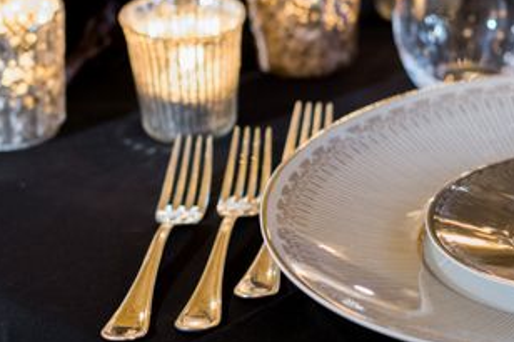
Operator: What distance separates the gold cutlery at pixel 167,216 from the camera? Roughly is fine.
Robot: 1.3m.
Operator: From the camera, how far is the water glass at pixel 466,0? Roughly is fine.
Robot: 1.4m.
Operator: The clear glass votive at pixel 2,65 — depth? Roughly is fine.
Robot: 1.4m.
